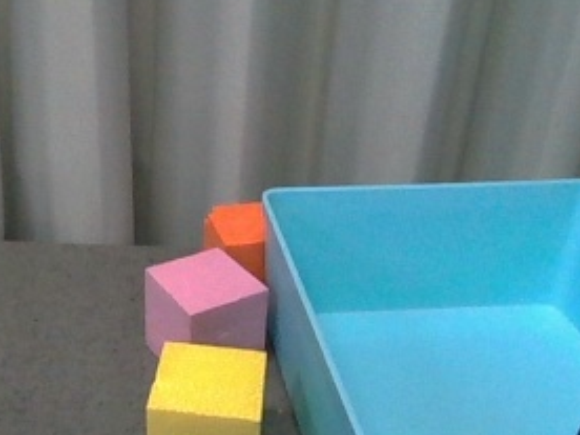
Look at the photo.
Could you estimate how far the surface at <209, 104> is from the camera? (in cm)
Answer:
Around 69.0 cm.
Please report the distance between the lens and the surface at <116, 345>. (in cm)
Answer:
Approximately 57.6 cm.
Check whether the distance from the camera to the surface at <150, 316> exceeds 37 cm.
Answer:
yes
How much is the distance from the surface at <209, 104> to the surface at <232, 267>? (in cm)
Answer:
18.5 cm or so.
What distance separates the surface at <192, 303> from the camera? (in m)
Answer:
Its depth is about 0.514 m.
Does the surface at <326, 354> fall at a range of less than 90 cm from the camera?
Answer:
yes
